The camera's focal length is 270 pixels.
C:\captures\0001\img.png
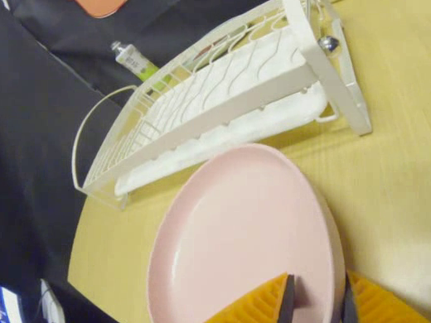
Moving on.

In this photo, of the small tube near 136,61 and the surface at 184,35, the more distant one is the surface at 184,35.
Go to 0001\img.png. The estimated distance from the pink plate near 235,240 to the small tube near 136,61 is 22.9 inches.
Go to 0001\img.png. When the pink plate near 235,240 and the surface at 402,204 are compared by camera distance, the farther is the pink plate near 235,240.
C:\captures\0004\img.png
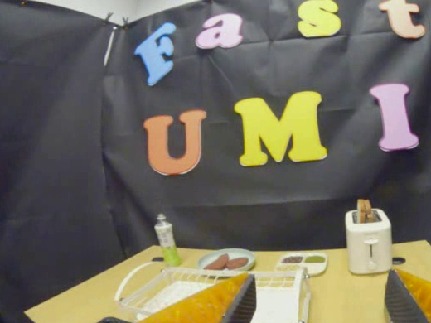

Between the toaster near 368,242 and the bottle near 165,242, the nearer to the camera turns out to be the toaster.
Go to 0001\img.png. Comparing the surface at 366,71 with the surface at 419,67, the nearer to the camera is the surface at 419,67.
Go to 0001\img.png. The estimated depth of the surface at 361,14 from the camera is 11.2 inches.
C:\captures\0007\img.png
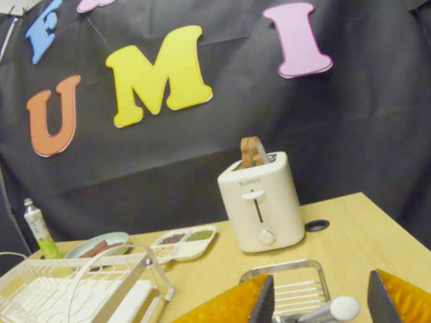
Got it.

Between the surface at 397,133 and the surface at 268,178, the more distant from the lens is the surface at 397,133.
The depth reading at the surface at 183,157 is 29.7 inches.
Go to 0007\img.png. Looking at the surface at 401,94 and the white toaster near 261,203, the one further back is the surface at 401,94.
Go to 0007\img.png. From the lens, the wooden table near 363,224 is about 15.4 inches away.
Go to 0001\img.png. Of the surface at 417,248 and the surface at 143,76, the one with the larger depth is the surface at 143,76.
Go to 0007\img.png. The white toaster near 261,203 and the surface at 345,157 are 15.3 inches apart.
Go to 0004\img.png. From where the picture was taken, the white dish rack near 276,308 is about 19.1 inches away.
